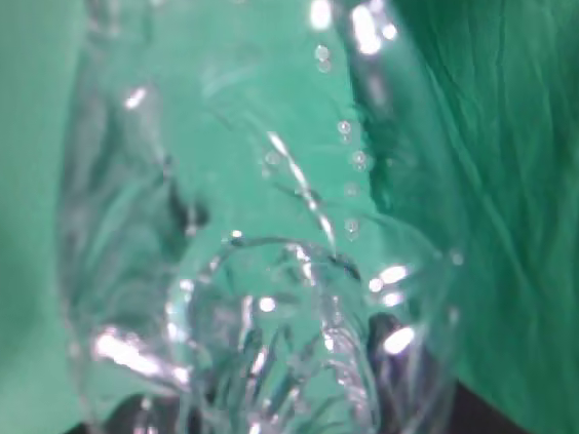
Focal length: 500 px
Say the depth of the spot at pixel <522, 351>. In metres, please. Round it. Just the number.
0.36
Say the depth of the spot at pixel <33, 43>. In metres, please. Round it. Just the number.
0.21
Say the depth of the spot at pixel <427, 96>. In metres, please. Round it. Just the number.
0.39
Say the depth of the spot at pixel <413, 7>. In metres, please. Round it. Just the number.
0.39
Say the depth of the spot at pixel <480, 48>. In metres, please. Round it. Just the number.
0.37
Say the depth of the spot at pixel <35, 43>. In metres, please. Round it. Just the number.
0.21
